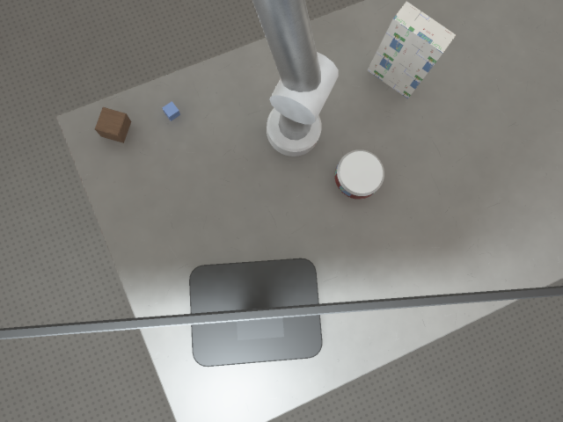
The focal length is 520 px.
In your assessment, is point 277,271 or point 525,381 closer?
point 277,271

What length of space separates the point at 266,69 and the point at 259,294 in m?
0.419

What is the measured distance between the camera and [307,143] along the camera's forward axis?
91.7 centimetres

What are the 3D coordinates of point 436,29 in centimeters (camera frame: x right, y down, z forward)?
(24.3, -28.5, 81.2)

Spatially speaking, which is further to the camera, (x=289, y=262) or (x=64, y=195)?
(x=64, y=195)

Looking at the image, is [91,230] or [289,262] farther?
[91,230]

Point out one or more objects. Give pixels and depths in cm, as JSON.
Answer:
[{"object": "box", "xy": [409, 49], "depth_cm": 85.2}, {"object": "can", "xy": [359, 174], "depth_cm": 91.3}, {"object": "cube", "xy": [171, 111], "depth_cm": 92.6}, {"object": "monitor", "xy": [259, 293], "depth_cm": 88.8}]

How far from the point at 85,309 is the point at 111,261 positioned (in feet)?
0.519

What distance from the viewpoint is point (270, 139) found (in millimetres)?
925

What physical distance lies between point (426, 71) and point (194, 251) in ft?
1.642

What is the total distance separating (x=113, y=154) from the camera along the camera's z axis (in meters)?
0.926

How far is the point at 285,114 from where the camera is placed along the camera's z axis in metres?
0.786

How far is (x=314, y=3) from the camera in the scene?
179.6 cm

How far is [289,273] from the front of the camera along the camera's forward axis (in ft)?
2.944

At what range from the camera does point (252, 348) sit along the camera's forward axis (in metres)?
0.870

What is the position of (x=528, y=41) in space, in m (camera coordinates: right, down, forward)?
(0.487, -0.334, 1.022)

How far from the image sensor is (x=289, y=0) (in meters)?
0.557

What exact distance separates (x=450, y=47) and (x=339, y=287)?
0.517 metres
